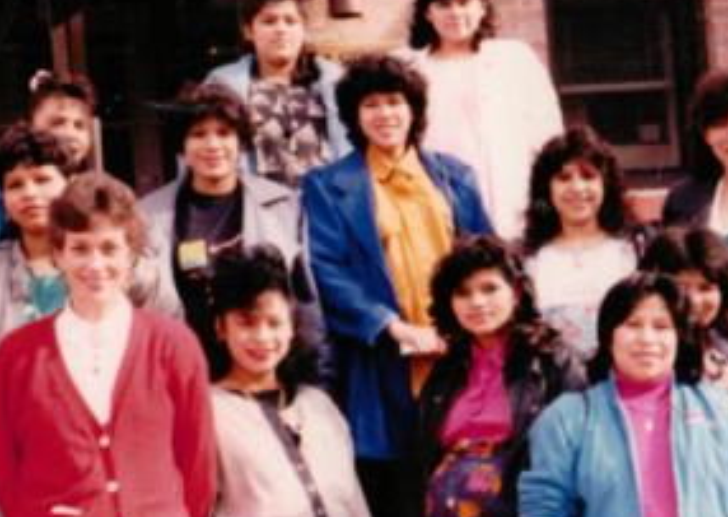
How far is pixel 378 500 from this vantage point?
4.56m

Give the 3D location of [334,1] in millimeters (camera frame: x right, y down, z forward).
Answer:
(-140, -1257, 7590)

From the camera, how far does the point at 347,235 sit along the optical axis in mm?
4570

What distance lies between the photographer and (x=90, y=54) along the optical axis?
7874 mm

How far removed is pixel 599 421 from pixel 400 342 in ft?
2.32

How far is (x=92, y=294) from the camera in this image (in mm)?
3840

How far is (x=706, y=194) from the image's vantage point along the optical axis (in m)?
4.71

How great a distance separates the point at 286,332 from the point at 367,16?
395cm

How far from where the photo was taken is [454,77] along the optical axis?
5003 millimetres

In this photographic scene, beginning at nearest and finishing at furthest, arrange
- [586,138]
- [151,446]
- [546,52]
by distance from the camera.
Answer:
[151,446], [586,138], [546,52]

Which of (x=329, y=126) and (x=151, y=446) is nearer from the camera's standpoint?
(x=151, y=446)

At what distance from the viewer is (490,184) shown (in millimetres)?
4962

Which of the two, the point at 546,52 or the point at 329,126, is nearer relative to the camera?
the point at 329,126

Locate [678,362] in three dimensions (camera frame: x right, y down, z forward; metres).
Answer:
(0.82, 0.27, 3.96)

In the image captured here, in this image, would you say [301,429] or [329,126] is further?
[329,126]

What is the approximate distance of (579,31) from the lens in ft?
27.8

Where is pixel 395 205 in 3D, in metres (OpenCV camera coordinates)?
(0.10, -0.16, 4.62)

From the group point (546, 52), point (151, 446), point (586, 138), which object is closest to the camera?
point (151, 446)

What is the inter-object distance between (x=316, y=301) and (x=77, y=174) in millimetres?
771

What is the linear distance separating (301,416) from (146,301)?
0.51 metres

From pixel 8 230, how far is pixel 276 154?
933 millimetres

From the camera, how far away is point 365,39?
776cm

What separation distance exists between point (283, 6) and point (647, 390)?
1.86m
